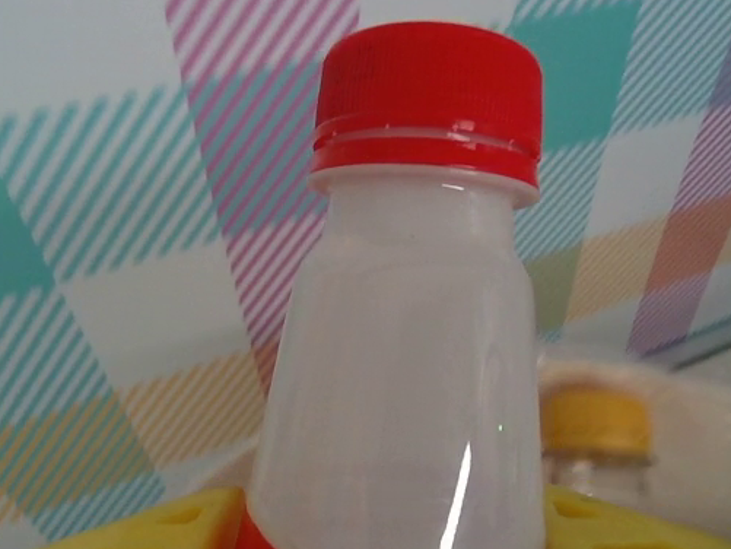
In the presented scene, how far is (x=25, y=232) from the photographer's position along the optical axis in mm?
272

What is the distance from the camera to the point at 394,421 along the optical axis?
64mm

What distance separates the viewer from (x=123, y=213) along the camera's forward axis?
0.286 m

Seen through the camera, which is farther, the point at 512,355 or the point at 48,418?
the point at 48,418

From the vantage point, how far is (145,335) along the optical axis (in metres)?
0.333

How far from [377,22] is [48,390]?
0.893 feet

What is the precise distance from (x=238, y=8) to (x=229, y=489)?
227mm

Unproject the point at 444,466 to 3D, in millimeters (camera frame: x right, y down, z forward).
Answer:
(9, 22, 63)

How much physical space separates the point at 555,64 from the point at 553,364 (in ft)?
0.726

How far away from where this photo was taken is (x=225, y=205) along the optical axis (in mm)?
305

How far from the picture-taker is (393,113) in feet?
0.237

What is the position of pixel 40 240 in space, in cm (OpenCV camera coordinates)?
(-15.8, -1.6, 27.7)

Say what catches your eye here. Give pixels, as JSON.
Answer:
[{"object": "clear red-capped bottle", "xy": [413, 370]}]

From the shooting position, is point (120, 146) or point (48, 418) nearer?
point (120, 146)

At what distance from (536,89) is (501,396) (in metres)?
0.041

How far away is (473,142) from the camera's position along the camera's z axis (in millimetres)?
71

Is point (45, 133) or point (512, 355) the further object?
point (45, 133)

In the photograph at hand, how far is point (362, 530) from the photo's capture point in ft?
0.204
